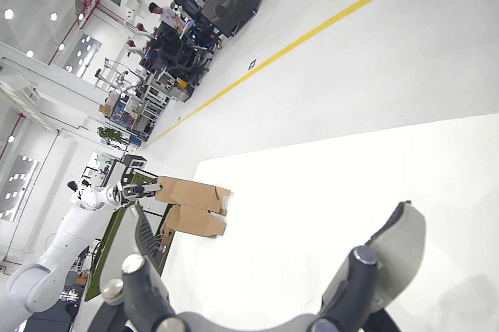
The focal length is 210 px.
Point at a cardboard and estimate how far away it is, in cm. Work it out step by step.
Location: (177, 191)
Edges: (189, 206), (195, 181)
Size in the image = sqrt((195 - 189)^2 + (206 - 181)^2) = 26 px
True size: about 7.4 cm
Distance from the camera = focal length * true size / size in the image = 210 * 7.4 / 26 = 59.8 cm
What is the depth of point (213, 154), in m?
2.18
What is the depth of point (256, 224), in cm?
48.9
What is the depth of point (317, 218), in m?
0.37
